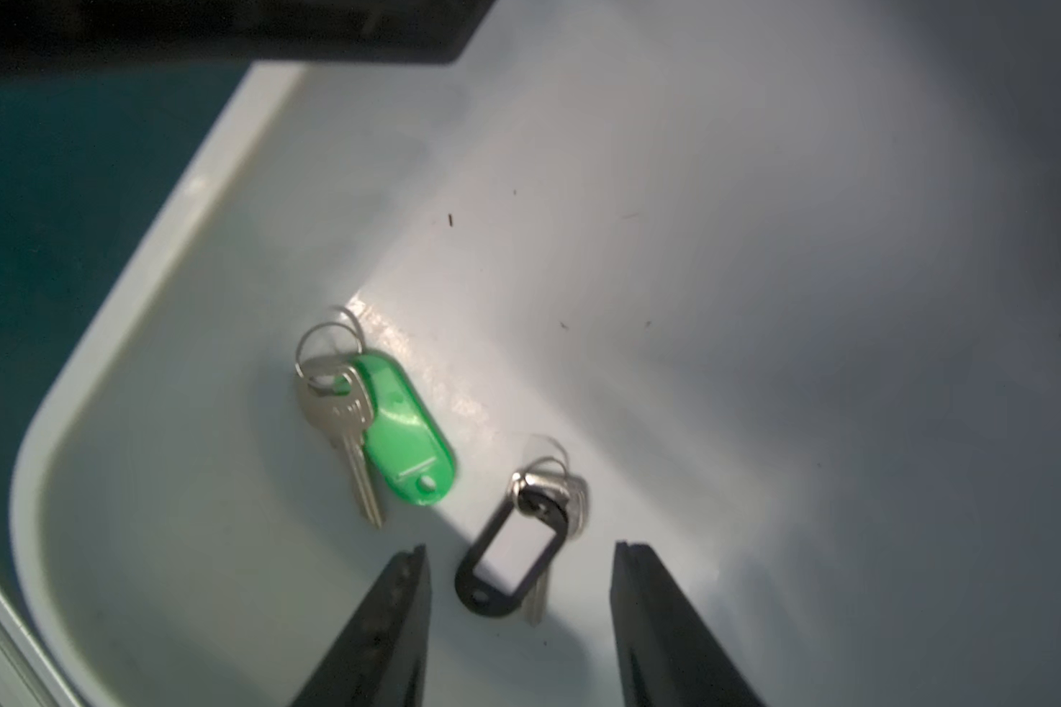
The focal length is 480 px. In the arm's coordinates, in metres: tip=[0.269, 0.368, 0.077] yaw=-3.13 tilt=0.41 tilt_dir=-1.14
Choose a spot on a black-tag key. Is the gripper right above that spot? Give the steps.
Black-tag key: pixel (525, 537)
Where the gripper would land: (557, 479)
Offset right in the picture ≈ -0.010 m
Offset up in the picture ≈ -0.019 m
Picture right, in the arm's axes = (cos(yaw), sin(yaw)) = (cos(-3.13), sin(-3.13)) = (-1.000, -0.012)
Picture up, in the arm's axes = (-sin(yaw), cos(yaw)) = (0.012, -1.000)
Move = offset right * picture right + offset up * picture up = -0.010 * (-1.000, -0.012) + (-0.019) * (0.012, -1.000) = (0.010, 0.019) m
New position = tip + move = (0.269, 0.368) + (0.010, 0.019) = (0.279, 0.387) m
Distance to move = sqrt(0.010^2 + 0.019^2) = 0.021 m
Lined up (within 0.02 m)? 0.021 >= 0.02, so no
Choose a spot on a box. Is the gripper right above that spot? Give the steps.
Box: pixel (150, 260)
Where the gripper would land: (557, 479)
Offset right in the picture ≈ -0.055 m
Offset up in the picture ≈ 0.061 m
Picture right, in the arm's axes = (cos(yaw), sin(yaw)) = (cos(-3.13), sin(-3.13)) = (-1.000, -0.012)
Picture up, in the arm's axes = (-sin(yaw), cos(yaw)) = (0.012, -1.000)
Move = offset right * picture right + offset up * picture up = -0.055 * (-1.000, -0.012) + 0.061 * (0.012, -1.000) = (0.056, -0.060) m
New position = tip + move = (0.269, 0.368) + (0.056, -0.060) = (0.325, 0.308) m
Distance to move = sqrt(0.056^2 + (-0.060)^2) = 0.082 m
Lined up (within 0.02 m)? 0.082 >= 0.02, so no
